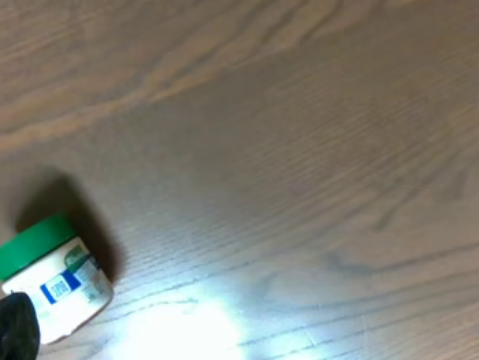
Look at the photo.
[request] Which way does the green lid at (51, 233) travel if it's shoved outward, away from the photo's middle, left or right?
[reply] left
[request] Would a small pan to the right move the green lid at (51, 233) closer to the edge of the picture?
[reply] yes
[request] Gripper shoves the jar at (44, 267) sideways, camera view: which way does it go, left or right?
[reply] left
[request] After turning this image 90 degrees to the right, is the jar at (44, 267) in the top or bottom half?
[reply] top
